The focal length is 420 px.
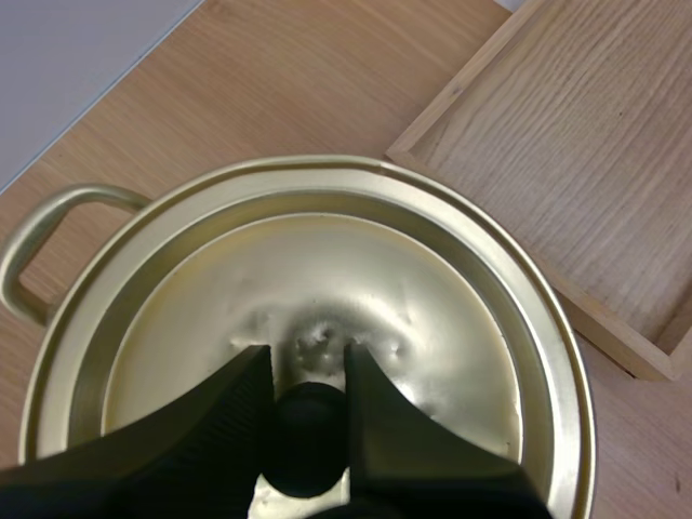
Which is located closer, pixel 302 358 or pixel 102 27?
pixel 302 358

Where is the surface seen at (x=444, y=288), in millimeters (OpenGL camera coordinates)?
(30, -10, -140)

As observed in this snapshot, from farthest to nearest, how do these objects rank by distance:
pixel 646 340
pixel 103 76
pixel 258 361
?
pixel 103 76
pixel 646 340
pixel 258 361

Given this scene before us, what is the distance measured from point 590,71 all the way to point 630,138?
1.64 inches

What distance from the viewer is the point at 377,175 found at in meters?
0.137

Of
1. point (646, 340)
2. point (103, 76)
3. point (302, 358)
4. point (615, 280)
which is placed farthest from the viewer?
point (103, 76)

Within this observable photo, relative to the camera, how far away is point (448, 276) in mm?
140

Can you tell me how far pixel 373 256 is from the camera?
0.142m

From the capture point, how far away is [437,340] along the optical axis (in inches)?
5.45

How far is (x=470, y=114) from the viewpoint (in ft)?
0.709

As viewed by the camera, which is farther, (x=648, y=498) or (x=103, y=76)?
(x=103, y=76)

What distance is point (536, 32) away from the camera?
224mm

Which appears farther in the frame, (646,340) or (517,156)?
(517,156)

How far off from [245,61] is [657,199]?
0.749 ft

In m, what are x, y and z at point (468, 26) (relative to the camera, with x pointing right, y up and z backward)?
(0.065, 0.131, -0.236)

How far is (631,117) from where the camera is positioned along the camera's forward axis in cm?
21.5

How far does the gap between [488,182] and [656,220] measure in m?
0.084

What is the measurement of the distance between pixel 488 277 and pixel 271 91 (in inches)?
6.41

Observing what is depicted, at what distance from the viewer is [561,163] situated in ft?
0.692

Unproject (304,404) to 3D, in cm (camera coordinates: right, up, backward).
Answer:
(-1.3, -4.0, -11.4)

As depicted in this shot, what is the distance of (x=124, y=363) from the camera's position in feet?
0.453

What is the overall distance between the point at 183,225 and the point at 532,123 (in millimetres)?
177

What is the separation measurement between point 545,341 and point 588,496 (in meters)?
0.046
